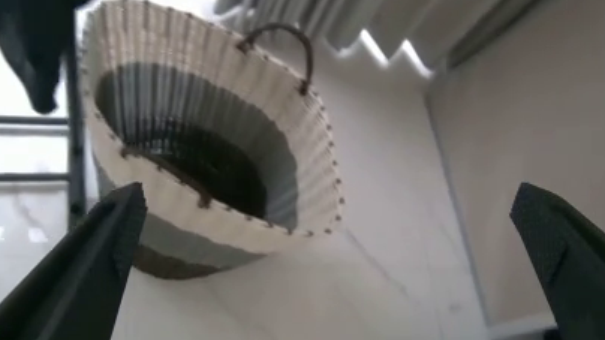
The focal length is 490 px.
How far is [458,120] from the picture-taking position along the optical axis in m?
1.501

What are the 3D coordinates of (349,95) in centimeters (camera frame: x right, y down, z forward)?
(13.9, -22.4, 147.2)

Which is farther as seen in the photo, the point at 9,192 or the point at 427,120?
the point at 427,120

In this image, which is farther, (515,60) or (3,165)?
(515,60)

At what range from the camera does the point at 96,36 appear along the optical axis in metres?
0.785

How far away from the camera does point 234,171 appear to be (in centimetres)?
108.4

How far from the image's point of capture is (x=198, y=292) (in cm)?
104.8

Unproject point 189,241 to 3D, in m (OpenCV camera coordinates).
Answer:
(-0.197, 0.124, 0.825)

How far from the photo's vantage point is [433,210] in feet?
4.616

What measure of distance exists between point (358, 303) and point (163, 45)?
74.8 centimetres

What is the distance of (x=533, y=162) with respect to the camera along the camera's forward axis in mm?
1277

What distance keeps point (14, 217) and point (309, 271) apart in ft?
2.171

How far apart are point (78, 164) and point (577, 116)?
3.866 feet

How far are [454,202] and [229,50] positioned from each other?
34.80 inches

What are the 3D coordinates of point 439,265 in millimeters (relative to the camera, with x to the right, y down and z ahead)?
(379, 265, 1331)

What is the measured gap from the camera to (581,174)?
116.8 centimetres

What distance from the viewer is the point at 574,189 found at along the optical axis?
3.859 ft

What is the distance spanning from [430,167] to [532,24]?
469mm

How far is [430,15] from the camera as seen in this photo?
148.4 centimetres

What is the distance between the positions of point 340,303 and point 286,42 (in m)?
0.771

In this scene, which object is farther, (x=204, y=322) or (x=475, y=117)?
(x=475, y=117)
